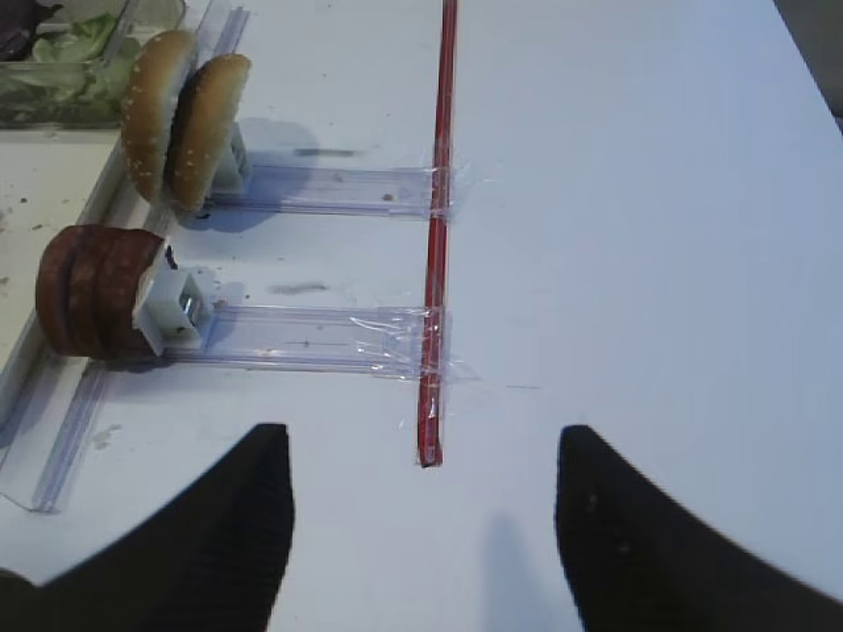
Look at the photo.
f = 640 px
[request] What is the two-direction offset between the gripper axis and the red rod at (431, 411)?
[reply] right 0.4 centimetres, then down 9.3 centimetres
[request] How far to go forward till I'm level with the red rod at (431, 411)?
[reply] 17.2 centimetres
